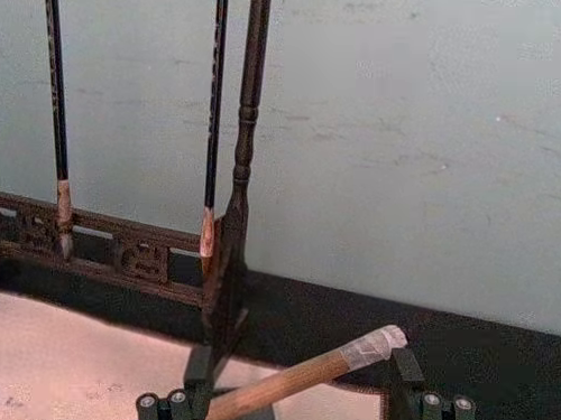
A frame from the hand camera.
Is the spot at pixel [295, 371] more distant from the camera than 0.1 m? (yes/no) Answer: yes
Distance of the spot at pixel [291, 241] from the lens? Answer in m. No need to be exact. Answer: Its depth is about 0.49 m.
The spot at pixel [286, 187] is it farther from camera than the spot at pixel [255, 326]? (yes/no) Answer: yes
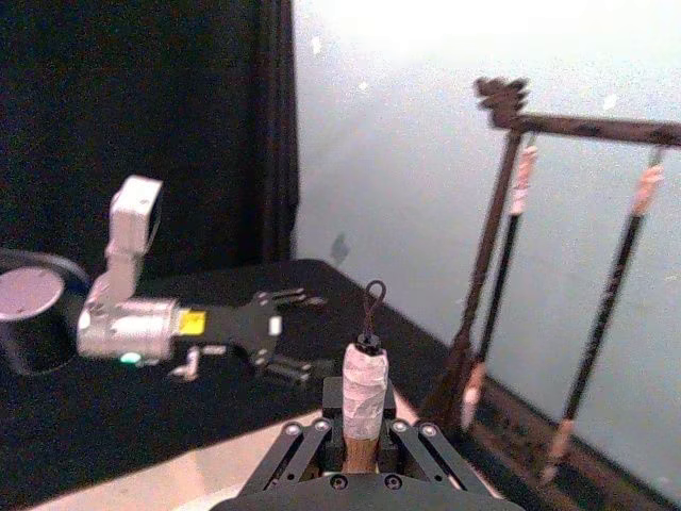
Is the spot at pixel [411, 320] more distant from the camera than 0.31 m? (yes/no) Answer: yes
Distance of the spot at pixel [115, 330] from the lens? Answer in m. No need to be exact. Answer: Its depth is about 0.36 m.
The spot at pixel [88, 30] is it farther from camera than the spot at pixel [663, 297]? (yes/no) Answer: yes
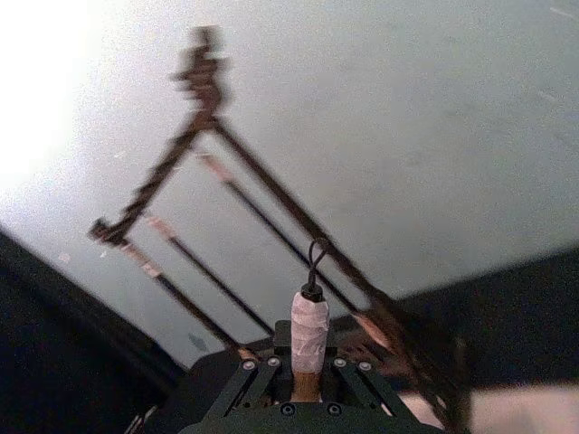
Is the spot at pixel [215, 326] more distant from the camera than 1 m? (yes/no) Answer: no
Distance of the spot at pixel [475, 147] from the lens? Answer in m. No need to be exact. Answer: Its depth is about 0.35 m.
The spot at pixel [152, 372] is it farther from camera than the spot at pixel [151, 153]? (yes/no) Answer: yes
